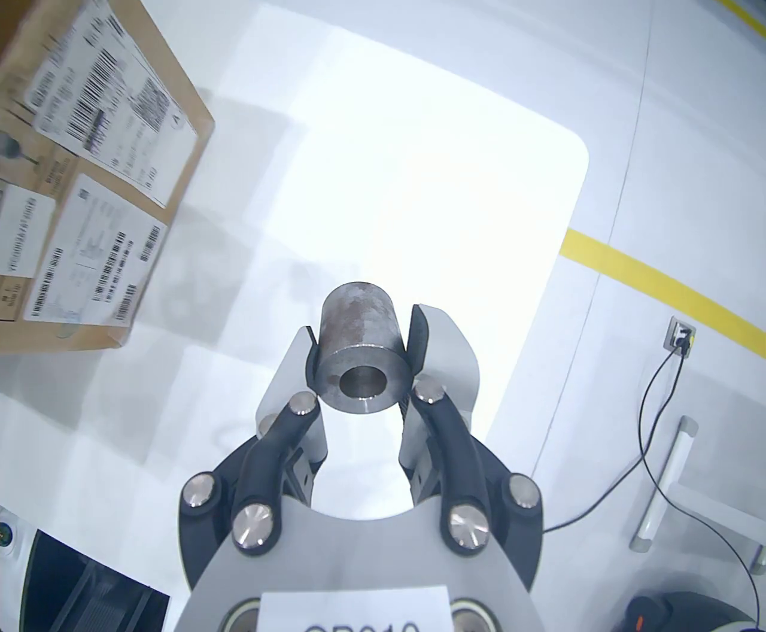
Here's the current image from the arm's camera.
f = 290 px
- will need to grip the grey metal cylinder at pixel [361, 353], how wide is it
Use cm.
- I'd put it at 3.3 cm.
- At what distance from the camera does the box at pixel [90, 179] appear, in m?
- Close to 0.176 m.
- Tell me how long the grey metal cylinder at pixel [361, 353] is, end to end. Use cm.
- Around 5.2 cm, longest side.
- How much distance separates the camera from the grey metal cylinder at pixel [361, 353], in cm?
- Somewhere near 10.1 cm.
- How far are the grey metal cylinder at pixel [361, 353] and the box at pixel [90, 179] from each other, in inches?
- Around 8.8 in.
